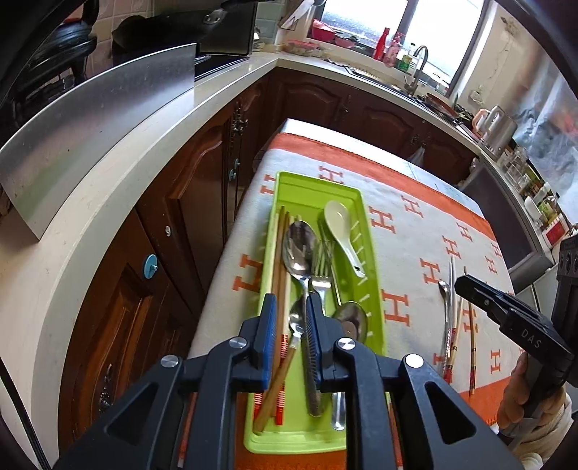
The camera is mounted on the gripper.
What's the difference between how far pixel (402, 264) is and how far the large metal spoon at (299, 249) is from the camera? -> Approx. 5.7 centimeters
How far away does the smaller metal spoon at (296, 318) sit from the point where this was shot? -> Approx. 21.3 centimeters
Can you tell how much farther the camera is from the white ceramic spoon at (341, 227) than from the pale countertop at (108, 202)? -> Approx. 14.6 centimeters
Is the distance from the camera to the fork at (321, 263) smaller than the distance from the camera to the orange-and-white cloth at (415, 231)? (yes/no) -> Yes
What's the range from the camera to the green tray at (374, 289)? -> Approx. 21.2 centimeters
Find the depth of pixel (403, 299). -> Approx. 26.0 centimeters
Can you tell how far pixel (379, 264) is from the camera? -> Approx. 28.4 centimeters
